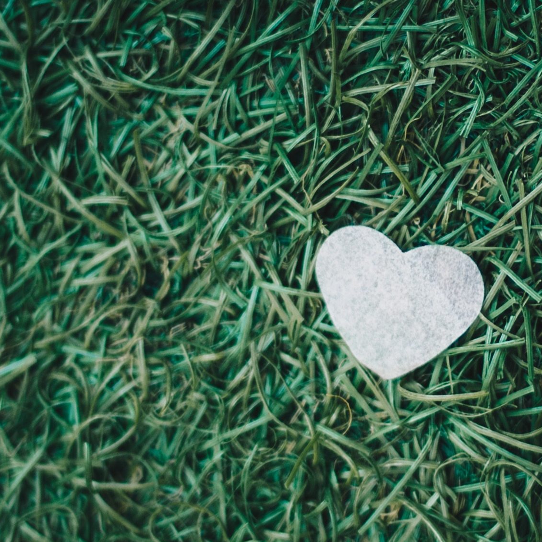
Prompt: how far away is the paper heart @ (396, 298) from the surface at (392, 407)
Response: 2.7 centimetres

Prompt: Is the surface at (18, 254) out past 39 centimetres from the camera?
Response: nope

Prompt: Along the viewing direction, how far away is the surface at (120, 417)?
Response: 18.4 centimetres

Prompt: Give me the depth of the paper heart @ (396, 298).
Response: 17.5 centimetres

